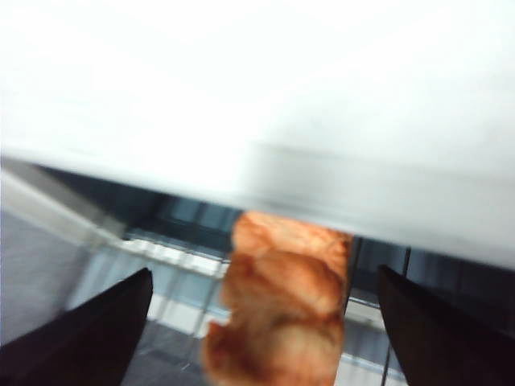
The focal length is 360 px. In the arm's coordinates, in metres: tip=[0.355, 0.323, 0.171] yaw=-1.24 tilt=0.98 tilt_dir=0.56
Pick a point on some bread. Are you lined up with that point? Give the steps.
Bread: pixel (282, 314)
Where the gripper would land if lowered straight down: (266, 278)
Error right in the image ≈ 0.012 m
Error up in the image ≈ -0.019 m
Image right, in the arm's axes = (cos(yaw), sin(yaw)) = (cos(-1.24), sin(-1.24)) = (0.325, -0.946)
Image up, in the arm's axes = (-sin(yaw), cos(yaw)) = (0.946, 0.325)
Move = error right · image right + error up · image up = 0.012 · (0.325, -0.946) + (-0.019) · (0.946, 0.325) = (-0.014, -0.018) m
Goal = tip + move = (0.355, 0.323) + (-0.014, -0.018) = (0.341, 0.305) m
Distance to move = √((-0.014)² + (-0.018)²) = 0.023 m
Lined up (within 0.02 m)? 0.023 ≥ 0.02, so no
